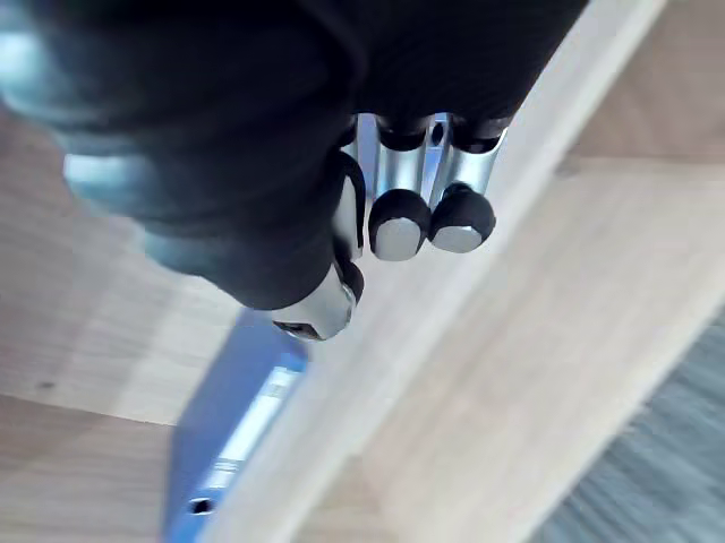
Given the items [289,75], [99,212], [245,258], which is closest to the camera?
[289,75]

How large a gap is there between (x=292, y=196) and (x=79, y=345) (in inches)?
19.67

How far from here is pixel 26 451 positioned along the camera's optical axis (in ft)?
1.213

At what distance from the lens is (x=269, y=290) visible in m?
0.087

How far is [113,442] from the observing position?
1.450 ft

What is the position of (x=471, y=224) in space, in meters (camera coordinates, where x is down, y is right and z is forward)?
(-0.021, 0.041, 0.118)

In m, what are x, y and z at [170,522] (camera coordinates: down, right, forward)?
(0.268, -0.205, 0.379)

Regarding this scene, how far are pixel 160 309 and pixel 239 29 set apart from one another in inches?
18.47

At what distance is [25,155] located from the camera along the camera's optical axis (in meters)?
0.326

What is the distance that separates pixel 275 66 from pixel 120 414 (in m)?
0.581

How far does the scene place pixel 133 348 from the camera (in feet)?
1.486

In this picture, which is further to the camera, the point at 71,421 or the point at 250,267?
the point at 71,421

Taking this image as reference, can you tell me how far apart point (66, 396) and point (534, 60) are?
1.939 feet

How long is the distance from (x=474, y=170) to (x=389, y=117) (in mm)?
47

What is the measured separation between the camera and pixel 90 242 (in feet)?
1.258

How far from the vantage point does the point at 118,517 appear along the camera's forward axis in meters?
0.366

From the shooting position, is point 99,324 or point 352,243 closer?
point 352,243

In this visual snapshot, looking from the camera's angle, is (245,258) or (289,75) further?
(245,258)

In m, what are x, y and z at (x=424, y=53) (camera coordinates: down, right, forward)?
(-0.044, 0.014, 0.065)

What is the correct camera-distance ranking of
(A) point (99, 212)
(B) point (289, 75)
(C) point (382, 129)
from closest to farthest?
1. (B) point (289, 75)
2. (C) point (382, 129)
3. (A) point (99, 212)

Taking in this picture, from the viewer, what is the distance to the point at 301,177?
2.48 inches

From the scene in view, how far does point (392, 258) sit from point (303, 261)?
4.9cm

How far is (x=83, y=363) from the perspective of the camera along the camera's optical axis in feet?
1.430
